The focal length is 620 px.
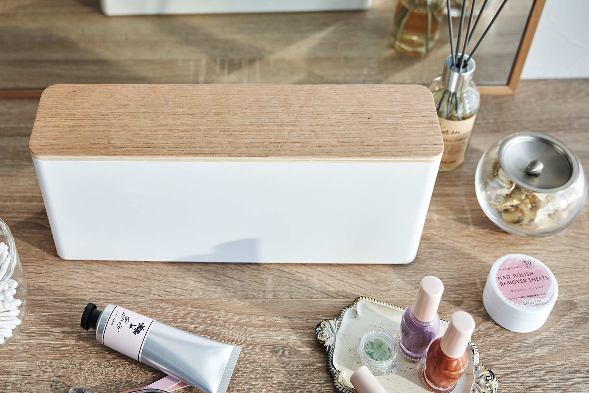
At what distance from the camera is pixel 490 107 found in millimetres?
887

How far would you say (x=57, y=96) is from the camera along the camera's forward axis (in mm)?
641

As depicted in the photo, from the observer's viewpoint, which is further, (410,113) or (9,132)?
(9,132)

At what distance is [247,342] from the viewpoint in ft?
2.08

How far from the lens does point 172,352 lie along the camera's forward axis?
0.59 metres

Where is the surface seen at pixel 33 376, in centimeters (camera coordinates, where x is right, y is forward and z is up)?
(-26, 60, -18)

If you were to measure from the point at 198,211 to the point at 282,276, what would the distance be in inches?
4.9

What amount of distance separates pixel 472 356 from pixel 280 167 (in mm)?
271

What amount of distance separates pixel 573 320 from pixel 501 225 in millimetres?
125

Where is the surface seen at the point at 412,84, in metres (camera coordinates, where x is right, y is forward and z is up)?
(0.13, 0.71, 0.13)

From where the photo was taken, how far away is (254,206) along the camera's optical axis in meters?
0.64

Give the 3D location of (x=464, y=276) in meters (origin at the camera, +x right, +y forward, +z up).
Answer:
(0.19, 0.71, -0.09)

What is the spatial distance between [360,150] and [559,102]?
1.41ft

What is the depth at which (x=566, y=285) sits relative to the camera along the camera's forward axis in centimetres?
71

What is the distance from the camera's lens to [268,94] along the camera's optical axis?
659 millimetres

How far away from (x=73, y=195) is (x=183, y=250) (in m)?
0.13

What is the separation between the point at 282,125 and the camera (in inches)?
24.7

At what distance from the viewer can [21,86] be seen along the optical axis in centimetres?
84

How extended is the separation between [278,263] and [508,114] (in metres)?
0.40

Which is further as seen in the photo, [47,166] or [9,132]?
[9,132]
